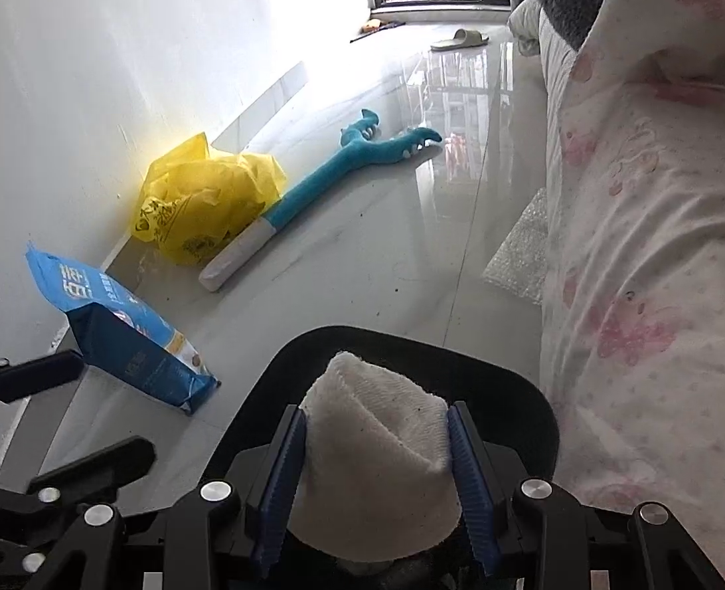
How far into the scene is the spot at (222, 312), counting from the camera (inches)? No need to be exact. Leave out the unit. 29
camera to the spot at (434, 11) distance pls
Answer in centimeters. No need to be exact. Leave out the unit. 166
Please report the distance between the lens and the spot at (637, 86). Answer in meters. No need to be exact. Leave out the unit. 0.22
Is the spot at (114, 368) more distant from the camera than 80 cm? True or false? False.
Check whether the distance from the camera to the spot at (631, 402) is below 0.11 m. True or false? False.
